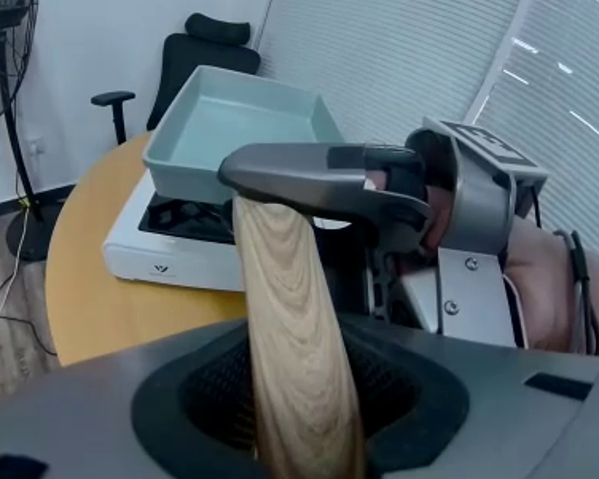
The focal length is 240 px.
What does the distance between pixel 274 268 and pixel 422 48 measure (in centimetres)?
93.2

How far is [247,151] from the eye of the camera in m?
0.11

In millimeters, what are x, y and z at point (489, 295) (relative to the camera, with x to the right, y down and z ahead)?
(76, 25, 84)

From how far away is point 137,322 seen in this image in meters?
0.23

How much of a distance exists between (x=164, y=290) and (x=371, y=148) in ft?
0.90

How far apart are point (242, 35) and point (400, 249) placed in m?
1.37

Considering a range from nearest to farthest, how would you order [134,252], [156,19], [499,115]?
1. [134,252]
2. [499,115]
3. [156,19]

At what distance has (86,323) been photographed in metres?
0.20

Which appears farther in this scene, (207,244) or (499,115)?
(499,115)

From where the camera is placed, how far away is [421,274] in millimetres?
95

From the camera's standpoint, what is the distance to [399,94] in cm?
73.9

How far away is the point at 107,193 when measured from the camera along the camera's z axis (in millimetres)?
326

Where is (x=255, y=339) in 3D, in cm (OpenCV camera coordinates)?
(-1.7, 4.1, 9.6)

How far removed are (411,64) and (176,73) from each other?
1.08 m

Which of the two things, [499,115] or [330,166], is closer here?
[330,166]

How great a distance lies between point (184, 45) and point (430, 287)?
1.41 m

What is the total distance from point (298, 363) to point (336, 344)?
0.057ft

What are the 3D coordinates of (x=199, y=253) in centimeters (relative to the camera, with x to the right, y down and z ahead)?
(-10.3, 1.7, 24.0)

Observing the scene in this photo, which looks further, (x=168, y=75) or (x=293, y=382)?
(x=168, y=75)

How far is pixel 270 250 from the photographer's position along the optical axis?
0.11m

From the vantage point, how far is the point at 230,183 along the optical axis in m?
0.11

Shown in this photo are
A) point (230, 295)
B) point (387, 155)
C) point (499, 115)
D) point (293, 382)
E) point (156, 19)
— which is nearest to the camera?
point (293, 382)

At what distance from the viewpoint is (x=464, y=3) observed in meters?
0.46
